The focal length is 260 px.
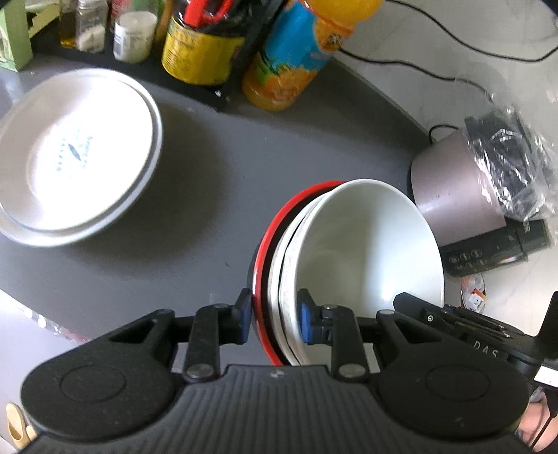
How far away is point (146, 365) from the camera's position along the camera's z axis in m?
0.06

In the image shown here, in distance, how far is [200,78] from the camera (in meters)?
0.27

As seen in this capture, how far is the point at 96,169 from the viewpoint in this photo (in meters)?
0.22

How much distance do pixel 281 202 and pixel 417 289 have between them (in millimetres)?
190

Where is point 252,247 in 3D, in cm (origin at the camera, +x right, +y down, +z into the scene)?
(-2.8, 1.6, 28.8)

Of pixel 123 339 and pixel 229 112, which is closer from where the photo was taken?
pixel 123 339

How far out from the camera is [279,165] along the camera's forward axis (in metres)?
0.33

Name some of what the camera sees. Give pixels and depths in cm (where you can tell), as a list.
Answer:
- orange juice bottle (296, 59): 25.5 cm
- plastic bag (512, 154)
- grey counter (216, 196): 28.3 cm
- rice cooker (467, 196): 32.0 cm

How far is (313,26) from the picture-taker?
0.21m

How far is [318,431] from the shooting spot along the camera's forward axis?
0.133 ft

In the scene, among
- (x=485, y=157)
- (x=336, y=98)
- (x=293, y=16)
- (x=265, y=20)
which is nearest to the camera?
(x=265, y=20)

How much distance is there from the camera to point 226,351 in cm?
24.6

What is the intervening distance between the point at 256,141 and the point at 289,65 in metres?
0.11

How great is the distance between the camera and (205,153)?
0.953ft

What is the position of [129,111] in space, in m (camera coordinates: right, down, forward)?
(-0.161, -0.133, 0.229)

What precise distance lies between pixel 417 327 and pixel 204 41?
1.001 feet

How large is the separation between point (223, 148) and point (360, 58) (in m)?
0.25

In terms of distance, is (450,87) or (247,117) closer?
(247,117)
